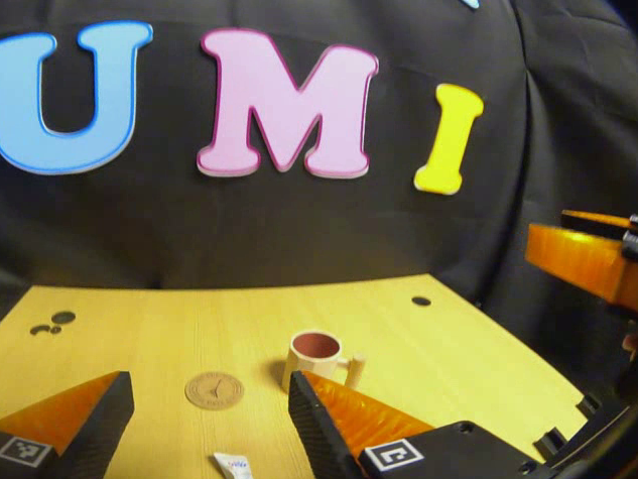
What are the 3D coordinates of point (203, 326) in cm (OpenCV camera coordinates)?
(-23.7, 21.3, 63.2)

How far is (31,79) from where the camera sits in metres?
0.34

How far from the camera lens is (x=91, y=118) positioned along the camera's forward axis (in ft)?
1.38

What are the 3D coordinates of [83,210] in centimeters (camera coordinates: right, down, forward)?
(-44.7, -6.6, 49.7)

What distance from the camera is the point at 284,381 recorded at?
486mm

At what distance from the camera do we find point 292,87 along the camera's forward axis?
54.7cm

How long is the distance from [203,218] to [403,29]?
66.6 centimetres

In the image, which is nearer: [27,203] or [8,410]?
[8,410]

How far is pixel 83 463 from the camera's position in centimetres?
5.9

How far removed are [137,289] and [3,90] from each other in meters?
0.62

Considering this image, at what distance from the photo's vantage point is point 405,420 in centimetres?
10.5

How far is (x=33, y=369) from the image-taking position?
346mm

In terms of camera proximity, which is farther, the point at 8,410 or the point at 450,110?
the point at 450,110

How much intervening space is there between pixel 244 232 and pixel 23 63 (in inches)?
23.81

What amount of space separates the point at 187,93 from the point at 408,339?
746 mm

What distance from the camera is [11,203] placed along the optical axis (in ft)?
1.37

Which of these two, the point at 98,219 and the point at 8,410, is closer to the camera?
the point at 8,410

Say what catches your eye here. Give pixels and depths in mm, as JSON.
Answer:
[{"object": "yellow wooden desktop", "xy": [136, 348], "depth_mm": 504}]
